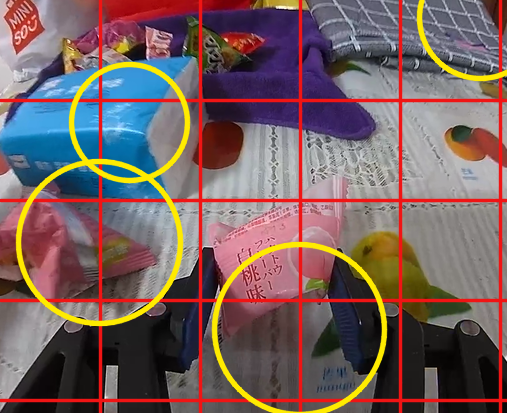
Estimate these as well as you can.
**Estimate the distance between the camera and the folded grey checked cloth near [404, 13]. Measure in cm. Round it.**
The camera is 28 cm from the folded grey checked cloth near [404, 13].

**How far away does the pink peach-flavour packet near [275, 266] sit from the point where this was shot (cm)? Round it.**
Estimated at 9 cm.

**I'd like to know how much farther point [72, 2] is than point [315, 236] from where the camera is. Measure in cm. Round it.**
That's about 18 cm.

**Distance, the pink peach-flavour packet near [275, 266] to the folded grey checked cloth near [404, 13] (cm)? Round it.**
39 cm

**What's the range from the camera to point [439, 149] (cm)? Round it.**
Point [439, 149] sits about 18 cm away.

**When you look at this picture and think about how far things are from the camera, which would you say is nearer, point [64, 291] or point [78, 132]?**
Point [64, 291] is the nearer one.

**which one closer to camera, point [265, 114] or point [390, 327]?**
Point [390, 327], by the look of it.

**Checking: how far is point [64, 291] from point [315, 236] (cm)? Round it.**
It's about 12 cm.

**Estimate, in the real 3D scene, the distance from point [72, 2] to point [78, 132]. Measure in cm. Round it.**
Around 36 cm.

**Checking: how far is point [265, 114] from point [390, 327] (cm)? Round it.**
The distance is about 17 cm.

